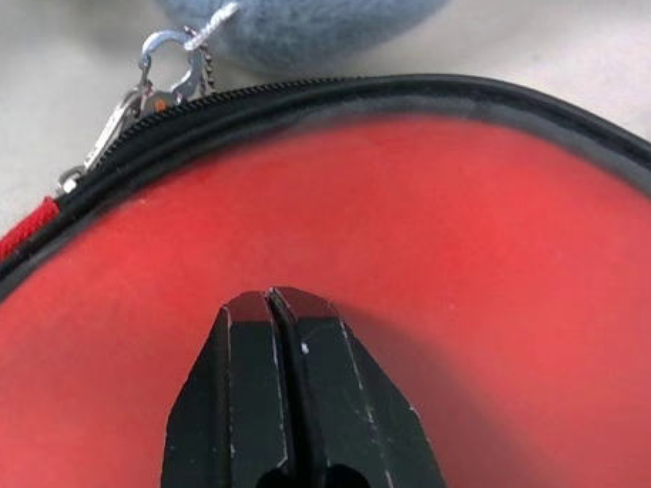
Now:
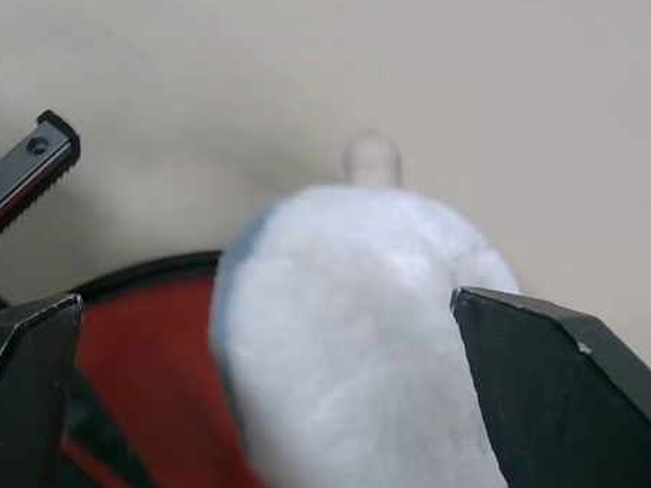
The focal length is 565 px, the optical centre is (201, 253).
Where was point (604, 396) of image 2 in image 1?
on the gripper
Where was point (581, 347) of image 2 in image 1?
on the gripper
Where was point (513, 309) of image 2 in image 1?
on the gripper
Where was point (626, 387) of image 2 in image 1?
on the gripper
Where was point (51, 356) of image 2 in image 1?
on the gripper
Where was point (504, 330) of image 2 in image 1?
on the gripper
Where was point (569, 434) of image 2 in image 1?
on the gripper
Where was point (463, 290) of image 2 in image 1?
on the gripper
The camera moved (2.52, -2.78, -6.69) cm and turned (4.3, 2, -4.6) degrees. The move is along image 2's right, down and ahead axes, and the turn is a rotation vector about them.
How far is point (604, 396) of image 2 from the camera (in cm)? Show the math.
Same point in image 1: it moves with the camera, so can't triangulate
Depth ≈ 6.5 cm
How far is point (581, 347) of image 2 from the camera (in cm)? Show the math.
Same point in image 1: it moves with the camera, so can't triangulate
Depth ≈ 7.0 cm
